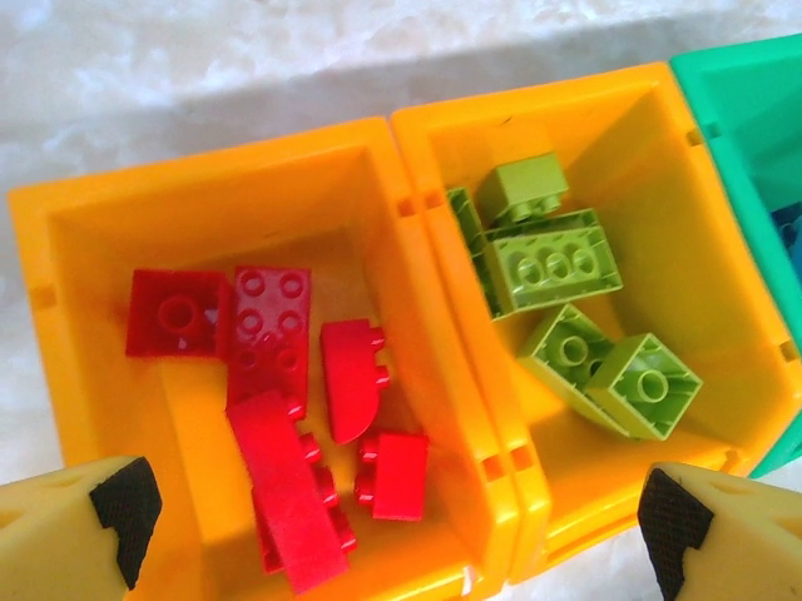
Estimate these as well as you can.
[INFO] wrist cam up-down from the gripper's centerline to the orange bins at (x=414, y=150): 1.8 inches up
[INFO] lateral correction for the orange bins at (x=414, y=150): 0.2 inches to the right
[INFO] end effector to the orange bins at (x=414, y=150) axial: 4.1 inches
